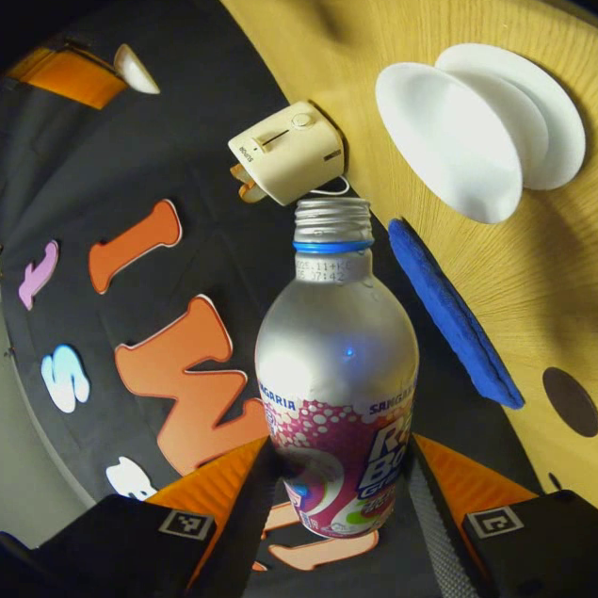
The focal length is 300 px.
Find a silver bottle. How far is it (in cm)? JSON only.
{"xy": [337, 348], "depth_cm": 8.1}
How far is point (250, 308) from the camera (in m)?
0.591
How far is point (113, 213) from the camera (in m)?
0.484
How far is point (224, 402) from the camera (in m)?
0.548
